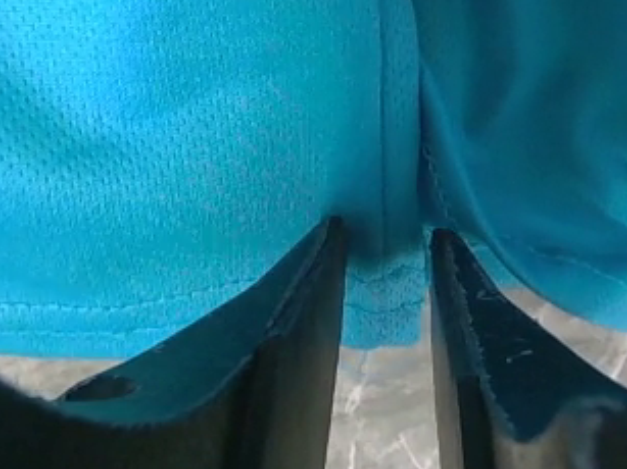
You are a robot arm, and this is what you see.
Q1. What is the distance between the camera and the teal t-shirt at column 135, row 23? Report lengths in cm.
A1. 11.9

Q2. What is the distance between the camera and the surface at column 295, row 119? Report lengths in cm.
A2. 13.1

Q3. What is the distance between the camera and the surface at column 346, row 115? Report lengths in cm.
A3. 13.1

